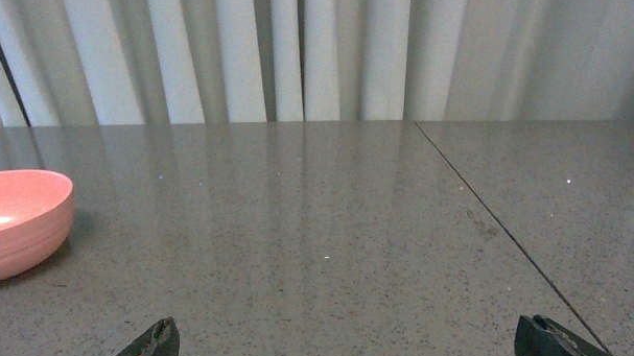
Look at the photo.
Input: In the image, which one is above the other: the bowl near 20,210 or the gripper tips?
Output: In the image, the bowl near 20,210 is above the gripper tips.
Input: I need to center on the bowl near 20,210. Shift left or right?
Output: Left, no doubt.
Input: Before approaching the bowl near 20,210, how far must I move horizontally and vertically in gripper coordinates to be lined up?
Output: Go 0.271 m to the left and 0.104 m down.
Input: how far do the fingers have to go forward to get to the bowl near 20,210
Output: Looks like 0.268 m.
